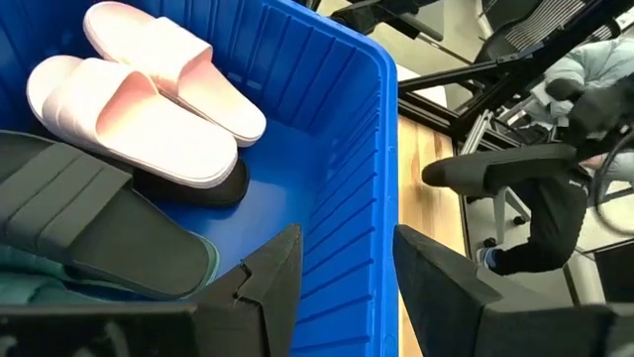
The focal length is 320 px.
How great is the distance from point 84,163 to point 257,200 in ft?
0.748

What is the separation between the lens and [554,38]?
0.527m

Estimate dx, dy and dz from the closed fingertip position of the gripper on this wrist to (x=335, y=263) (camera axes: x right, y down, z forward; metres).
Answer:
(0.007, 0.071, 0.244)

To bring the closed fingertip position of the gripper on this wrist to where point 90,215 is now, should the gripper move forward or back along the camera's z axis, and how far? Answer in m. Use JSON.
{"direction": "forward", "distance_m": 0.160}

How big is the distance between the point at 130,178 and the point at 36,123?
8.00 inches

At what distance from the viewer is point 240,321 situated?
47 mm

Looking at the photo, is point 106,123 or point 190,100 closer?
point 106,123

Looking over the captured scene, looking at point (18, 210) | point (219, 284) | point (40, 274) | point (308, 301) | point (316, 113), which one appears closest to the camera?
point (219, 284)

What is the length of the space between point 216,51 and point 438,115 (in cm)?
52.3

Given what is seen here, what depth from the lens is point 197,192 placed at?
410mm

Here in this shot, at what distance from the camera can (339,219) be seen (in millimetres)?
383

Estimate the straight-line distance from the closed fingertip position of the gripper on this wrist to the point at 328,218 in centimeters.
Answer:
31.4

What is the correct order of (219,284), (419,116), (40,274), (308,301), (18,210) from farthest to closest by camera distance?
(419,116) → (308,301) → (40,274) → (18,210) → (219,284)

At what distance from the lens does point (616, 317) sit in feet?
0.115

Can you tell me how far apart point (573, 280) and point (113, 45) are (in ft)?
8.553

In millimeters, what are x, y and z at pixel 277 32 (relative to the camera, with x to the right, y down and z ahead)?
(-58, -206, 442)

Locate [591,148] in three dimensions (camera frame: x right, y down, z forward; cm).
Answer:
(40.1, -4.9, 46.6)

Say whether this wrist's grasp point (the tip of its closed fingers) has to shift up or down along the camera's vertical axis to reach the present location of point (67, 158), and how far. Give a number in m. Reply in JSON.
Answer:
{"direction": "up", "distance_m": 0.040}

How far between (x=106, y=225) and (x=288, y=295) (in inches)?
11.61

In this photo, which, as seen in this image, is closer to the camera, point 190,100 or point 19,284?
point 19,284

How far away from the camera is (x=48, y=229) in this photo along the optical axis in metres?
0.248

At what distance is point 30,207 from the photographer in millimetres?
248

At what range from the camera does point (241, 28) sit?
44.3 cm

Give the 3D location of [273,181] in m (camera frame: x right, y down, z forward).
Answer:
(-0.071, 0.001, 0.502)

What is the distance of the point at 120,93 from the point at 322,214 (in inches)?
11.04

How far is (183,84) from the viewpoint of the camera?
16.38 inches

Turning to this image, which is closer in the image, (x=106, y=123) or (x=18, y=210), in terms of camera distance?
(x=18, y=210)
